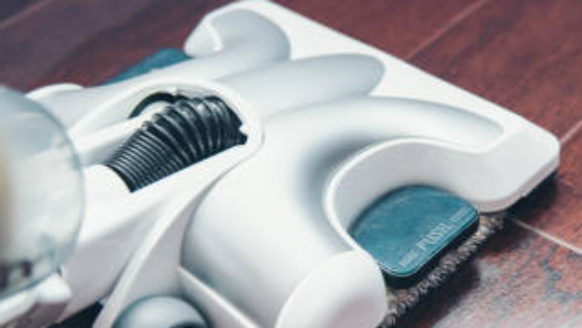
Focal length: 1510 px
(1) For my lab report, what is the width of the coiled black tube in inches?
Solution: 1.2
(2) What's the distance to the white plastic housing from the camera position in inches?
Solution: 29.9
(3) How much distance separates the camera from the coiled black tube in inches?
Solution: 30.0
